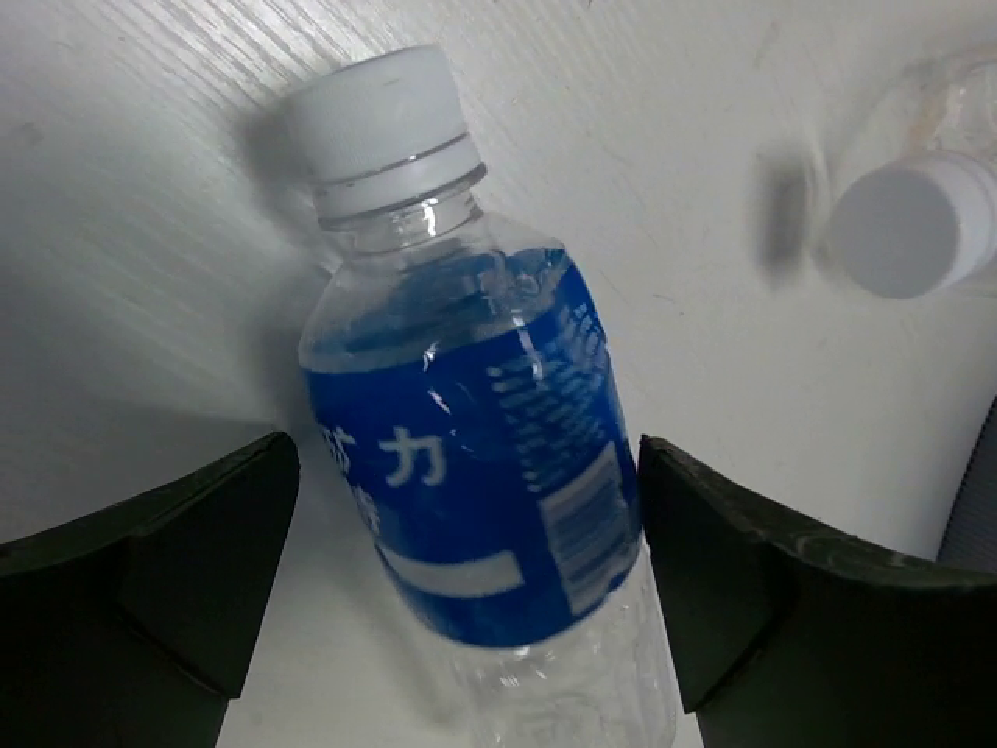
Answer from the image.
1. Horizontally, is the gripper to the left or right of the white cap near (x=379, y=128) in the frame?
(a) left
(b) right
b
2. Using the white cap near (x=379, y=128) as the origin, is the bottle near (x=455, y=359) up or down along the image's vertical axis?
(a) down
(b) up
a
